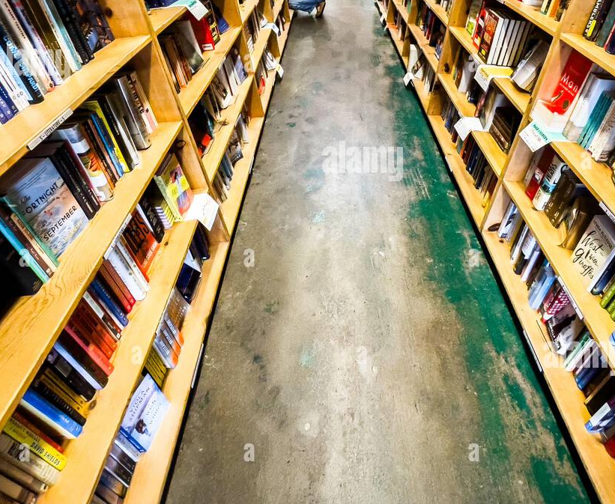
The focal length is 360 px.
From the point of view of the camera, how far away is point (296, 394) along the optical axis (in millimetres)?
1597

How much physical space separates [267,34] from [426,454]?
10.5 ft

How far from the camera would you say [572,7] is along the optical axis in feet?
3.31

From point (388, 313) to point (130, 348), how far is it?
105cm

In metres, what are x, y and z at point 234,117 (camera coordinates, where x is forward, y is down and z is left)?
(2.15, -0.82, 0.42)

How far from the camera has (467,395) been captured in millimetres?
1495

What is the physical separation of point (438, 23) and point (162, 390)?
3081mm

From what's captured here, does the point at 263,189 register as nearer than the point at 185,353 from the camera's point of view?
No

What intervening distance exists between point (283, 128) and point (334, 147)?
53 centimetres

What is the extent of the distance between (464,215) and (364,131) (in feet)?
3.95

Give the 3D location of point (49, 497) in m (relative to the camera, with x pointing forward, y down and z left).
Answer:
(1.06, 0.56, 0.58)

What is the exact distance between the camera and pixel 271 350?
173 cm

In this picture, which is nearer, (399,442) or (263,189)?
(399,442)

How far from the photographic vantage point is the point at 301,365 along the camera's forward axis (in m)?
1.67

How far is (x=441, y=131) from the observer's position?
2601 millimetres

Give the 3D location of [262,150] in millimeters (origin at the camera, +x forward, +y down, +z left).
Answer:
(2829, -813, 325)

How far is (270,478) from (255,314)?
666mm

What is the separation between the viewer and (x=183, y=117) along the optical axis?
57.9 inches

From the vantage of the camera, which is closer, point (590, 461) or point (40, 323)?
point (40, 323)

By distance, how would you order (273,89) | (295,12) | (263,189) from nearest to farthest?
(263,189) < (273,89) < (295,12)

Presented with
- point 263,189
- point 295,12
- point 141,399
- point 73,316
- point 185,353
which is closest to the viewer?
point 73,316

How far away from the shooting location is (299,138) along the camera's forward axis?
9.55ft

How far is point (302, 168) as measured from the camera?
103 inches
